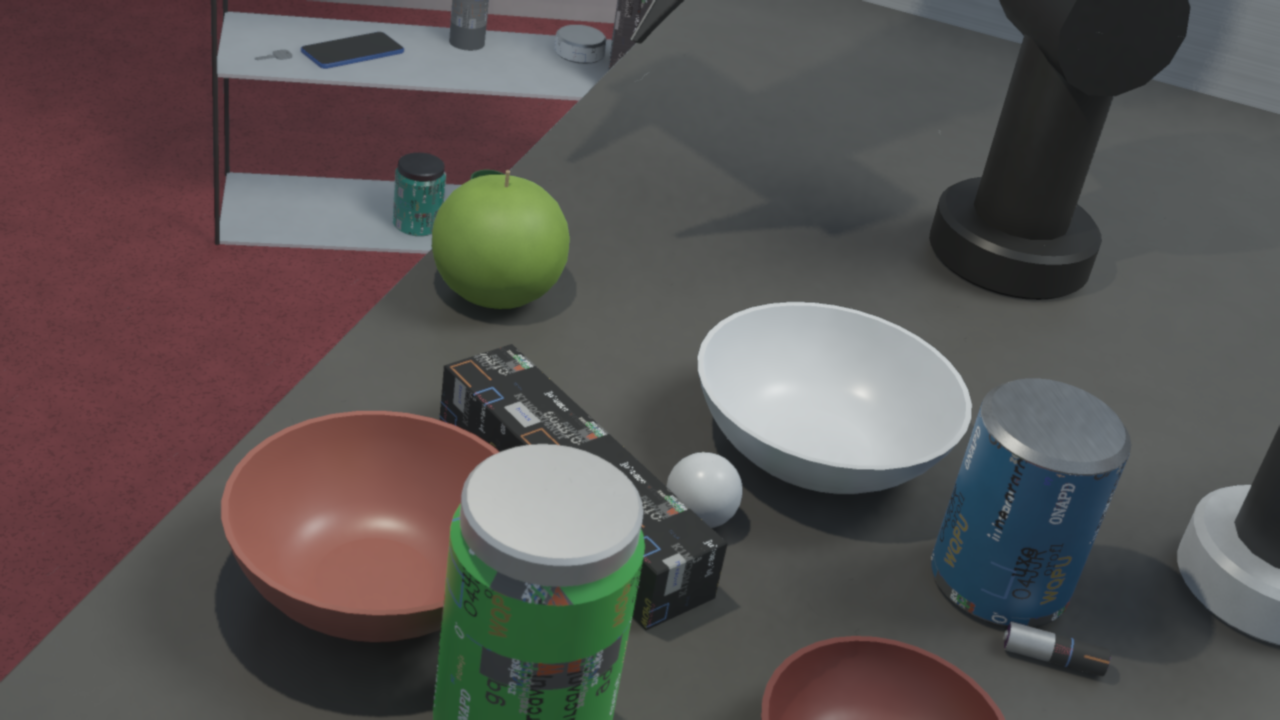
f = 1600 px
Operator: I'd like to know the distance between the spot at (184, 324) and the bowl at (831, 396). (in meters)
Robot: 1.713 metres.
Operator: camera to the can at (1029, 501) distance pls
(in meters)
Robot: 0.766 metres.
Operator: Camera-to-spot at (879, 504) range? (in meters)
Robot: 0.883 metres.
